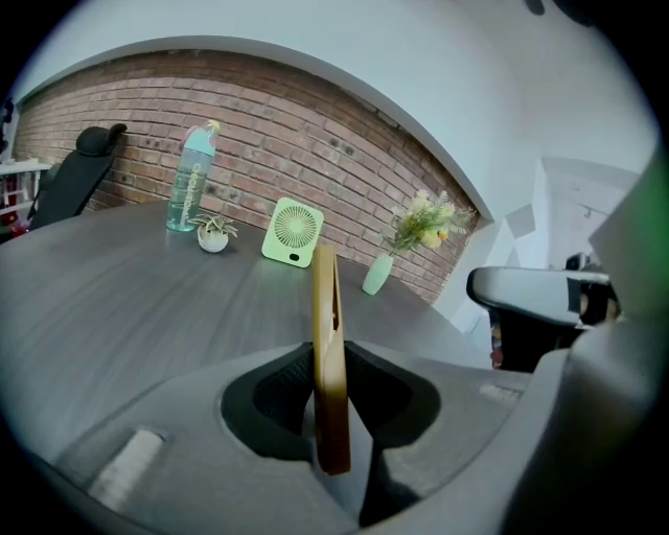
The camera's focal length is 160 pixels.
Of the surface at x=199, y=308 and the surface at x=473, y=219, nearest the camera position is the surface at x=199, y=308.
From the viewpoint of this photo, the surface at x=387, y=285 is 63.6 centimetres away.
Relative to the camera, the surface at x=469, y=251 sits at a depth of 94.4 centimetres.
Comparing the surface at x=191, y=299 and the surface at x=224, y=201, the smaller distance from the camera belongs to the surface at x=191, y=299.
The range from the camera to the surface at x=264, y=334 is 17.9 centimetres.
